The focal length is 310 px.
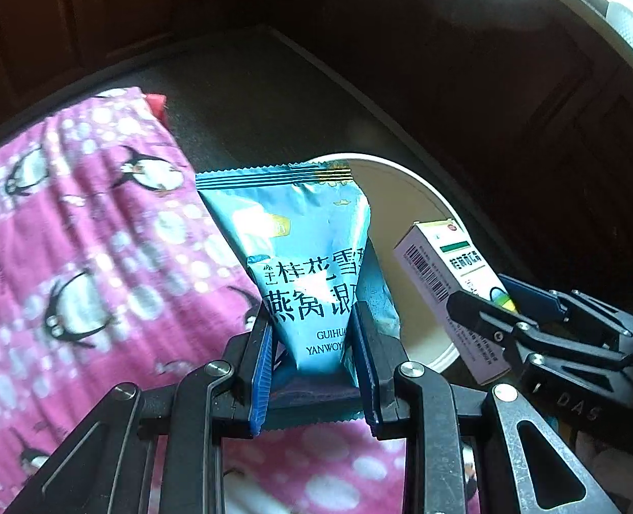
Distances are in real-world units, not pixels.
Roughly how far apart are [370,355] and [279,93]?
3.788 ft

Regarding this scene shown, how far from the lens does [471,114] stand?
0.80 m

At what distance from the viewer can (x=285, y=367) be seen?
10.2cm

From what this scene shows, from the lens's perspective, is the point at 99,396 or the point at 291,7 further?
the point at 291,7

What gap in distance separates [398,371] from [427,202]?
353 millimetres

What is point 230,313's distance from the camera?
17.0 centimetres

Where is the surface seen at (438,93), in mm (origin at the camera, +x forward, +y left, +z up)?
(845, -388, 510)

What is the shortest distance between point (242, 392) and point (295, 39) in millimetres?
1425

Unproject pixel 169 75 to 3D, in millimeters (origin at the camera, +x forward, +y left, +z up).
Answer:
(965, 569, 690)

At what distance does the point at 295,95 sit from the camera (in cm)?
105.7

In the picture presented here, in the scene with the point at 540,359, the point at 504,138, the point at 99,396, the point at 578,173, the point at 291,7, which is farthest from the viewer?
the point at 291,7

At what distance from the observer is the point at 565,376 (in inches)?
3.47

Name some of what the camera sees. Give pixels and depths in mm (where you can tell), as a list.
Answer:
- white trash bin (425, 193): 386 mm
- blue snack packet (302, 249): 120 mm
- pink penguin-print tablecloth (36, 270)

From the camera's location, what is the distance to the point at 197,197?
0.20m

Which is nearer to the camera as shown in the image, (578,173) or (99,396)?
(99,396)

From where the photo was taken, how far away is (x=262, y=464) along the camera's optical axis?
13.2 cm

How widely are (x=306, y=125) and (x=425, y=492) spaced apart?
1081mm

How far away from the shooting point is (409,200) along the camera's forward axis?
40.6 cm
